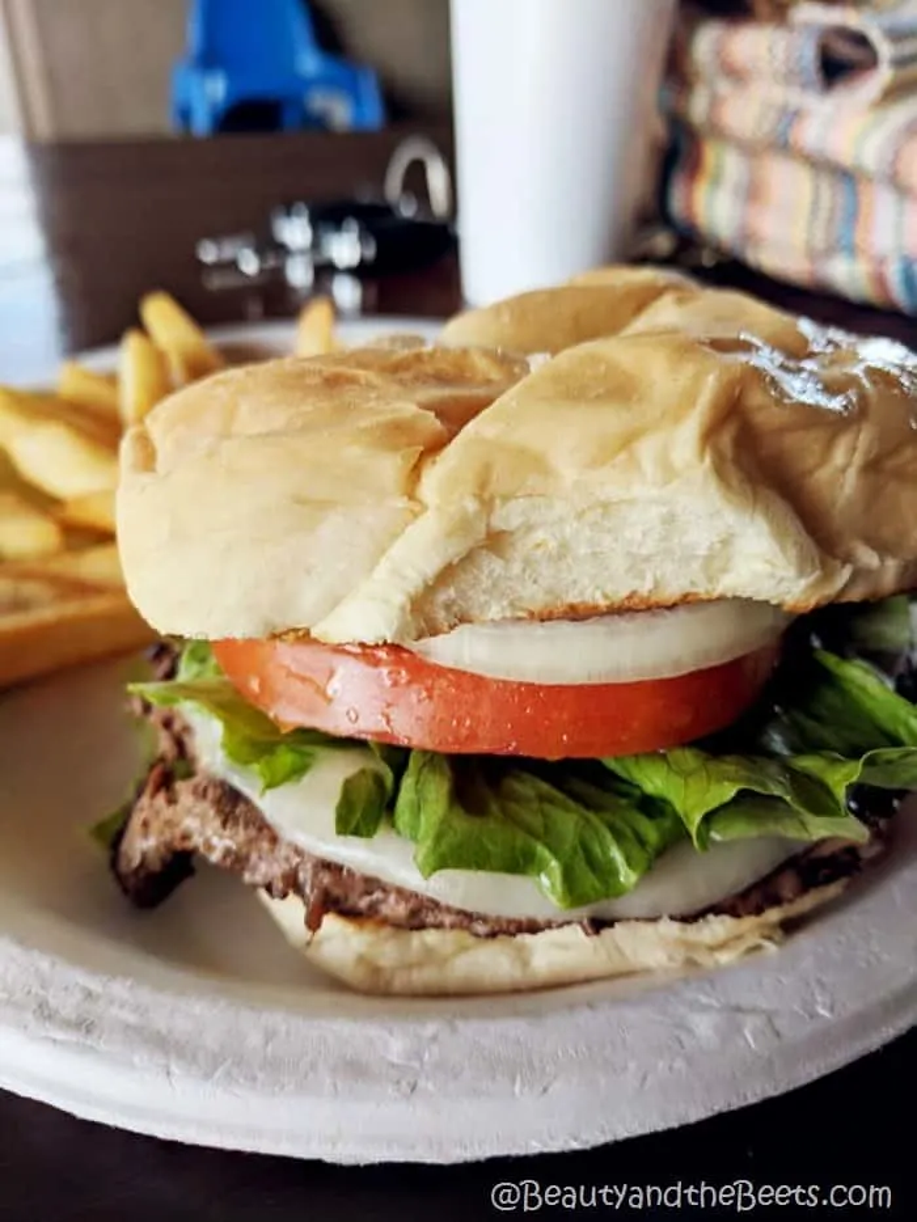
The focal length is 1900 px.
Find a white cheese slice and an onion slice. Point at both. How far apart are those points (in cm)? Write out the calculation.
White cheese slice: at (476, 889), depth ≈ 27.8 cm
Onion slice: at (609, 643), depth ≈ 27.0 cm
Difference in the image plane ≈ 4.1 cm
Depth difference = 27.8 − 27.0 = 0.8 cm
Total distance = √(difference in the image plane² + depth difference²) = √(4.1² + 0.8²) = 4.2 cm
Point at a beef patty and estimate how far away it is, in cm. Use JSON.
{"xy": [321, 884], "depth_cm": 28.0}
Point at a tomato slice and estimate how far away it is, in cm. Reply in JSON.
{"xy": [481, 701], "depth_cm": 27.5}
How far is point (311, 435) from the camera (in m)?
0.267
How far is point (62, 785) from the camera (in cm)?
34.3
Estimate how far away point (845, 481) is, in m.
0.265
